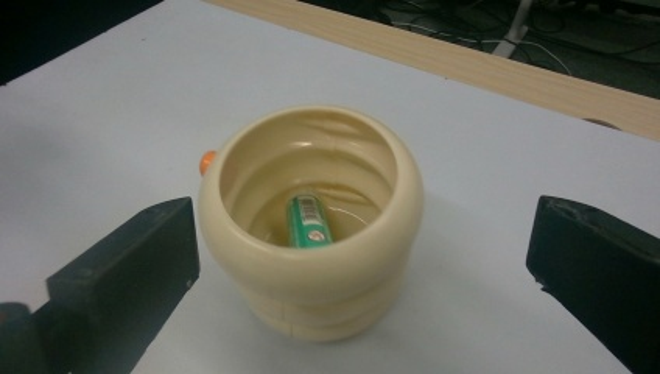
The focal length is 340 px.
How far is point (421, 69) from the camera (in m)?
0.38
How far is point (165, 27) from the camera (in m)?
0.42
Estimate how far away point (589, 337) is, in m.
0.19
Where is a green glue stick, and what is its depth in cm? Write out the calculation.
Location: (310, 237)
Opposite edges: (289, 225), (324, 217)
Apparent size = sqrt((324 - 289)**2 + (225 - 217)**2) = 36 px
Actual size ~ 1.9 cm
Depth = focal length * actual size / apparent size = 340 * 1.9 / 36 = 17.9 cm
